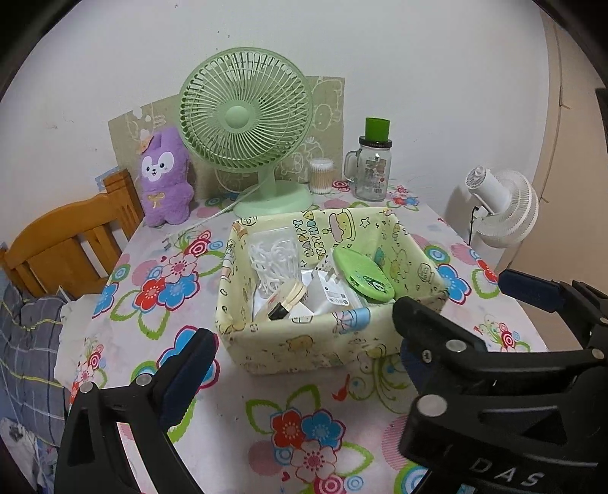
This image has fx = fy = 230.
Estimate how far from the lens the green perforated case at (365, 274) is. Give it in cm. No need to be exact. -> 26 cm from the camera.
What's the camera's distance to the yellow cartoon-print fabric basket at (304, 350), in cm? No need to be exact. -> Somewhere near 18 cm.
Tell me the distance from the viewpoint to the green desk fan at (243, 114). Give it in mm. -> 269 mm or so.
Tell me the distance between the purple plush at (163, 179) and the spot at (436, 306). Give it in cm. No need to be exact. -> I get 52 cm.
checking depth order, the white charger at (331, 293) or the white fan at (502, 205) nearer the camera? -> That's the white charger.
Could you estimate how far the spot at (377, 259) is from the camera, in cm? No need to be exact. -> Around 31 cm.
